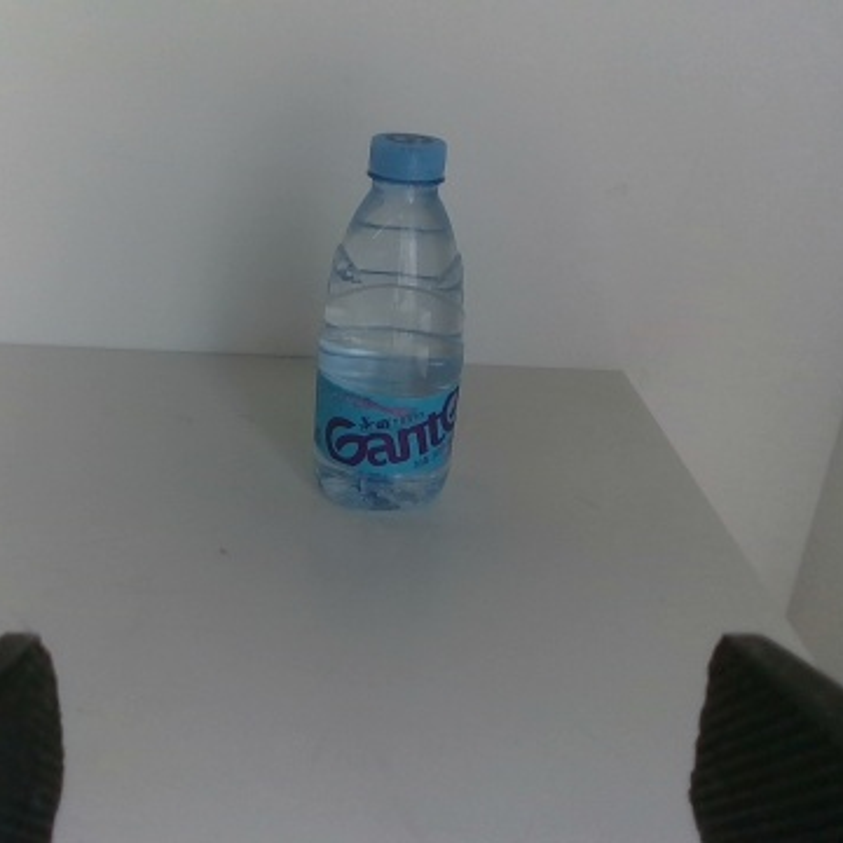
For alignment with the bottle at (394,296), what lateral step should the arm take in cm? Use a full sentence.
Laterally, the bottle at (394,296) lies away from the gripper tips by 2.1 cm to the right.
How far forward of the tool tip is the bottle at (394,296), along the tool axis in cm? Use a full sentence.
The remaining forward travel before the fingers are even with the bottle at (394,296) is 35.9 cm.
